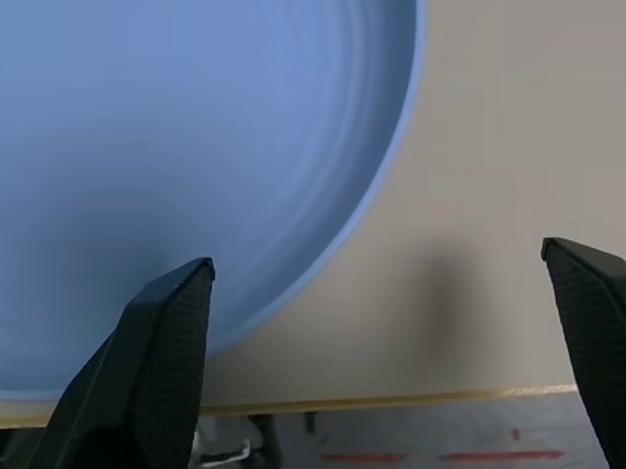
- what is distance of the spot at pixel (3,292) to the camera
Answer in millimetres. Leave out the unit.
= 180
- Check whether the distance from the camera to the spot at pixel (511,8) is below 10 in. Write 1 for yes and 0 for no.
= 1
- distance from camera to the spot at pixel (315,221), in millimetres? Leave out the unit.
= 170
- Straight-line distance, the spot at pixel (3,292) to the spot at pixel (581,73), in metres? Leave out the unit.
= 0.185
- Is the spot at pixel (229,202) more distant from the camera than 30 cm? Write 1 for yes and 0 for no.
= 0
